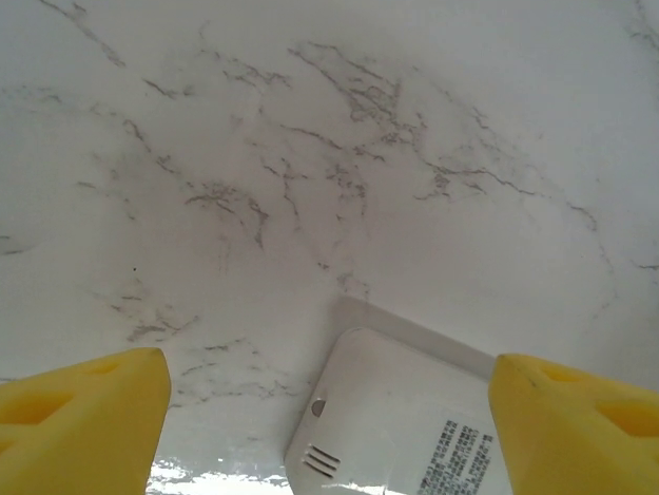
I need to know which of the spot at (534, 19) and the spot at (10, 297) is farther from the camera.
Ranking the spot at (534, 19) and the spot at (10, 297) by depth, the farther comes out as the spot at (534, 19).
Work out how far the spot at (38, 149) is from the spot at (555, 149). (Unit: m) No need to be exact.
distance from the spot at (38, 149) to the spot at (555, 149) is roughly 0.17 m
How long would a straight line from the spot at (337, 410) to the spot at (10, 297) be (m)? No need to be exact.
The segment joining the spot at (337, 410) and the spot at (10, 297) has a length of 0.09 m.
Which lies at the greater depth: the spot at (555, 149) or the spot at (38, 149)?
Looking at the spot at (555, 149) and the spot at (38, 149), the one further back is the spot at (555, 149).
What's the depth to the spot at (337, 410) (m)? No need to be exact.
The scene depth at the spot at (337, 410) is 0.12 m.
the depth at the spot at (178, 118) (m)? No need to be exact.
From the viewpoint of this photo, the spot at (178, 118) is 0.12 m away.
